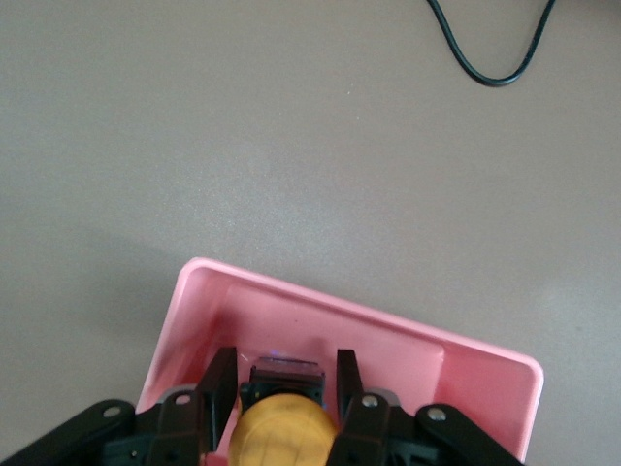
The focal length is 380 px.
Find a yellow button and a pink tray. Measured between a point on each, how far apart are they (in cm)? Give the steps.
Yellow button: at (286, 431), depth ≈ 13.0 cm
Pink tray: at (388, 335), depth ≈ 21.0 cm
Offset across the image ≈ 5.3 cm
Depth offset = 21.0 − 13.0 = 8.0 cm
Straight-line distance = √(offset across the image² + depth offset²) = √(5.3² + 8.0²) = 9.6 cm
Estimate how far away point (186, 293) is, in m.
0.142
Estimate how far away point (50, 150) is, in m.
0.209
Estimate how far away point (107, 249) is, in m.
0.206
